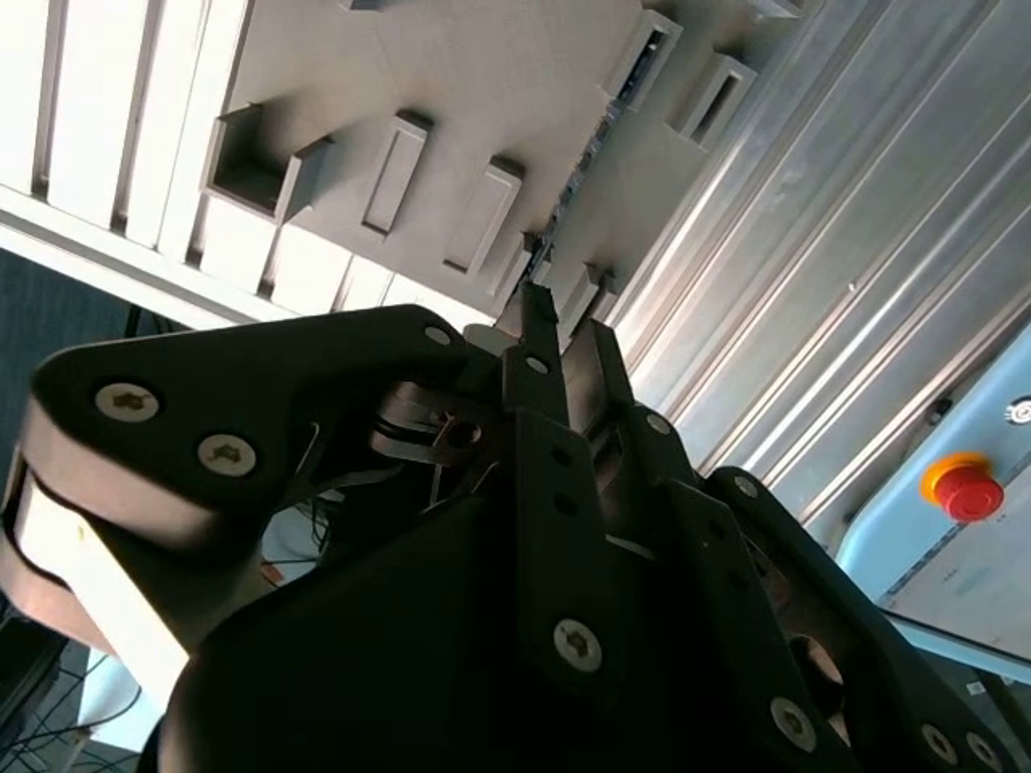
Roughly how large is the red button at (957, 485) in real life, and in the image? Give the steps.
Physical size ≈ 3.5 cm
Edge pixels: (945, 458), (975, 521)
Apparent size = √((975 - 945)² + (521 - 458)²) = 70 px
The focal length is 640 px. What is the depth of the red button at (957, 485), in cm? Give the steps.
Distance = focal length · physical size / apparent size = 640 · 3.5 / 70 = 32.0 cm
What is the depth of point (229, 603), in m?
0.070
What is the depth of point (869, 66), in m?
0.278
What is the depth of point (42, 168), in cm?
31.9
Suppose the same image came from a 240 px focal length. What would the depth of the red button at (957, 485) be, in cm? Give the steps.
Distance = focal length · physical size / apparent size = 240 · 3.5 / 70 = 12.0 cm
